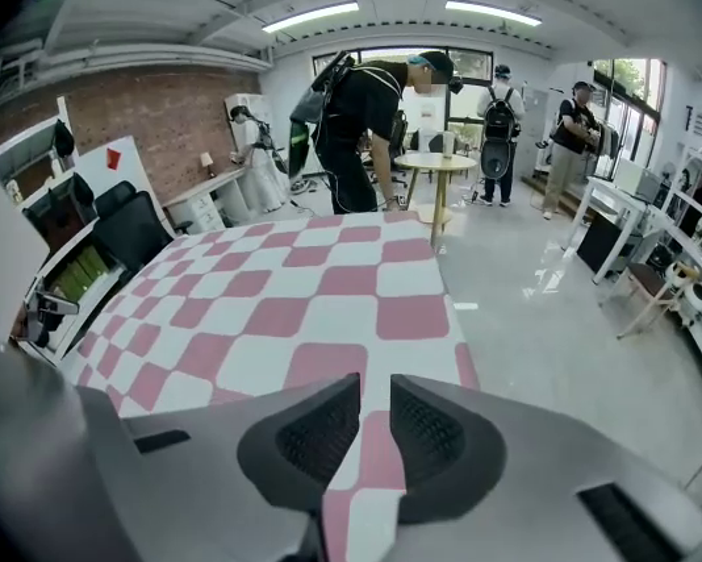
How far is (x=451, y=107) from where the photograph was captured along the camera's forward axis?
11.054ft

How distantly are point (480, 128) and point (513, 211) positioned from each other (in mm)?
3027

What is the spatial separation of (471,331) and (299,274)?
4.133 ft

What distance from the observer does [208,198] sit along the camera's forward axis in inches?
90.30

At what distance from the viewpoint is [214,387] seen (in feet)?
0.740

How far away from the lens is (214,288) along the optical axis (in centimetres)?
38.4

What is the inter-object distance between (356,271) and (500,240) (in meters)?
2.245

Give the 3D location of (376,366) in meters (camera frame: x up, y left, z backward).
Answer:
(-0.097, -0.028, -0.215)

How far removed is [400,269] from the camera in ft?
1.091

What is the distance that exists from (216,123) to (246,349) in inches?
172.88

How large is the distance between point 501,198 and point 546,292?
1936 mm

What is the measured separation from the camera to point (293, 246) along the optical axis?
450 millimetres

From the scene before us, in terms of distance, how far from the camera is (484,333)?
114.4 centimetres

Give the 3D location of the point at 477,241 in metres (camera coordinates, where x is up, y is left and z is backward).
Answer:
(0.426, -1.349, -1.870)

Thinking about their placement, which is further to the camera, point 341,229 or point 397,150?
point 397,150

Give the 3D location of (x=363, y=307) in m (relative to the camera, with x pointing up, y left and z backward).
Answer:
(-0.038, -0.018, -0.285)

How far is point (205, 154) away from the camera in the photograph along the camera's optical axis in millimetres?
2551

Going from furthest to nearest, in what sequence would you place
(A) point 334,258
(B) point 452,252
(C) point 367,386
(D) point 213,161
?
(D) point 213,161
(B) point 452,252
(A) point 334,258
(C) point 367,386

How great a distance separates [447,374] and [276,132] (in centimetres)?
579.9

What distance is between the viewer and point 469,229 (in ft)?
6.711

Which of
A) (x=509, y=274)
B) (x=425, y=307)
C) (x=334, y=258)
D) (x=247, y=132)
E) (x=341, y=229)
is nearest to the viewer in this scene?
(x=425, y=307)

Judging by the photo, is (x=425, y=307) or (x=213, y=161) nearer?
(x=425, y=307)

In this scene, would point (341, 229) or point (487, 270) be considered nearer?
point (341, 229)
